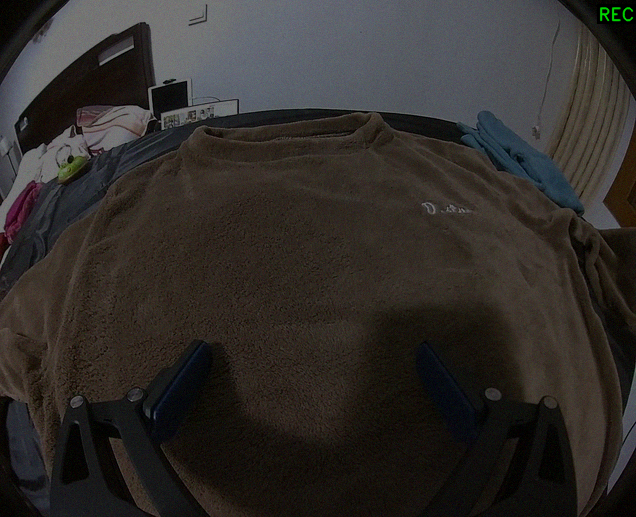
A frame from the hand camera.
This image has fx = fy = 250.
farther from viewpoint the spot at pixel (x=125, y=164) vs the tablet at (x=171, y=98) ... The tablet at (x=171, y=98)
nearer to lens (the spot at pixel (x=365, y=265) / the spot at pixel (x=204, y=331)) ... The spot at pixel (x=204, y=331)
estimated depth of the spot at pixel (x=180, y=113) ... 60.8 centimeters
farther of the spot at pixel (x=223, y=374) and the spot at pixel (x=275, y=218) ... The spot at pixel (x=275, y=218)
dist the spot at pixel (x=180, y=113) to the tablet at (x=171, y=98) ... 13.4 centimeters
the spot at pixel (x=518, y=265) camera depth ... 15.6 centimeters
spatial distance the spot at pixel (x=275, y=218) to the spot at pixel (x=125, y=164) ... 29.9 centimeters
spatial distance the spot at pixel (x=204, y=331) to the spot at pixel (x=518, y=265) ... 24.0 centimeters
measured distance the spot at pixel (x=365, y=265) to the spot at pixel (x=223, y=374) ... 10.1 centimeters
